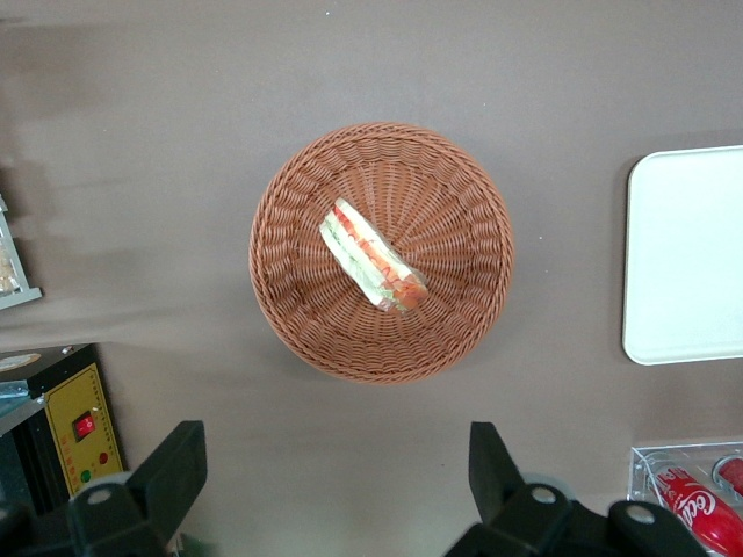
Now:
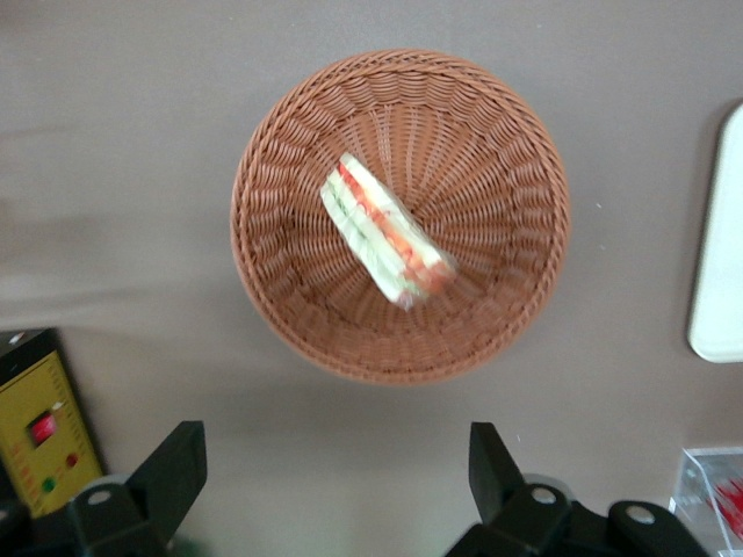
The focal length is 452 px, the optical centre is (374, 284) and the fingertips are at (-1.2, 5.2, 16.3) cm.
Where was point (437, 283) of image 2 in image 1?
[410, 294]
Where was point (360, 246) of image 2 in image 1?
[350, 266]
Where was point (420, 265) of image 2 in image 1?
[396, 278]
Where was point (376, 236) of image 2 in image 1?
[363, 258]
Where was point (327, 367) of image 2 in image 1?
[325, 369]
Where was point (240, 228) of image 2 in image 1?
[257, 255]
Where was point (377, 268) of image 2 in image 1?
[364, 282]
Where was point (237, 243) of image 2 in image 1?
[254, 267]
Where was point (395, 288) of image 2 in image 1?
[377, 294]
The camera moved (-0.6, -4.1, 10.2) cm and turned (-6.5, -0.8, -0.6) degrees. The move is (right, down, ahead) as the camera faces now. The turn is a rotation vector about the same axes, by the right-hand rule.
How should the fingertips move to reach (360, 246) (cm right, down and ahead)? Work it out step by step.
Match in image 1: (350, 266)
Lens distortion: small
Corrected for the turn = (350, 266) rotated by (6.5, 0.8, 0.6) degrees = (357, 214)
Disparity in y = 214 - 246 = -32 px
Pixels from centre = 214 - 284 = -70 px
Depth = (focal length * move down - pixels from centre * move ahead) / disparity = (452 * (-4.1) - (-70) * 10.2) / (-32) = (-1853.2 - (-714)) / (-32) = -1139.2 / (-32) = 35.6 cm
Right of the camera = (x - centre x) * depth / focal length = (360 - 374) * 35.6 / 452 = -1.1 cm
Down from the camera = (y - centre y) * depth / focal length = (246 - 284) * 35.6 / 452 = -3.0 cm
Offset = (right, down, depth) - fingertips = (-1.1, -3.0, 35.6) - (-1.2, 5.2, 16.3) = (0.1, -8.2, 19.3) cm
Between the fingers? no
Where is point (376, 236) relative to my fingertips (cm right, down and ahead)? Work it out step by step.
Match in image 1: (363, 258)
Lens distortion: small
Corrected for the turn = (363, 258) rotated by (6.5, 0.8, 0.6) degrees = (370, 206)
Disparity in y = 206 - 236 = -30 px
Pixels from centre = 206 - 284 = -78 px
Depth = (focal length * move down - pixels from centre * move ahead) / disparity = (452 * (-4.1) - (-78) * 10.2) / (-30) = (-1853.2 - (-795.6)) / (-30) = -1057.6 / (-30) = 35.3 cm
Right of the camera = (x - centre x) * depth / focal length = (376 - 374) * 35.3 / 452 = 0.2 cm
Down from the camera = (y - centre y) * depth / focal length = (236 - 284) * 35.3 / 452 = -3.7 cm
Offset = (right, down, depth) - fingertips = (0.2, -3.7, 35.3) - (-1.2, 5.2, 16.3) = (1.4, -8.9, 19.0) cm
Between the fingers? no
